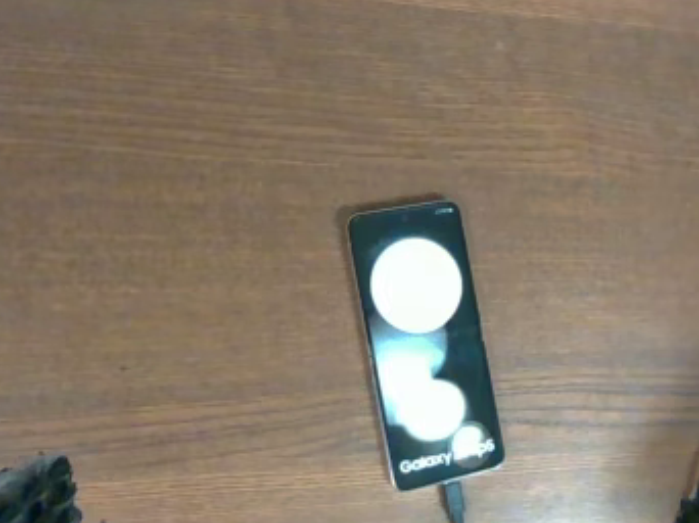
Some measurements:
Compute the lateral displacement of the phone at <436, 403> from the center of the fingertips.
right by 26 millimeters

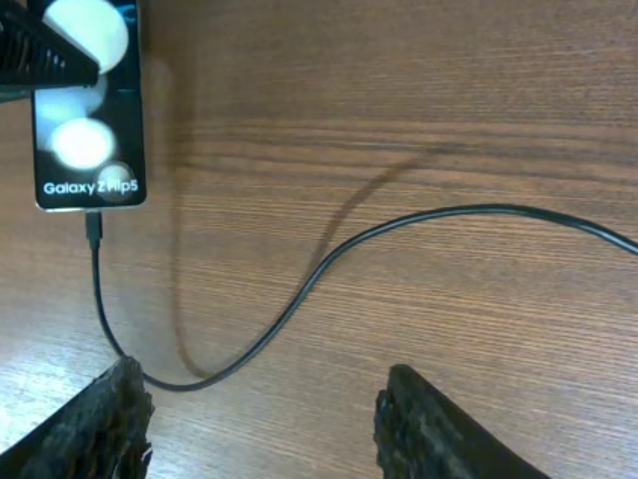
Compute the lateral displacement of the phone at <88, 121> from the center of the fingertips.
left by 122 millimeters

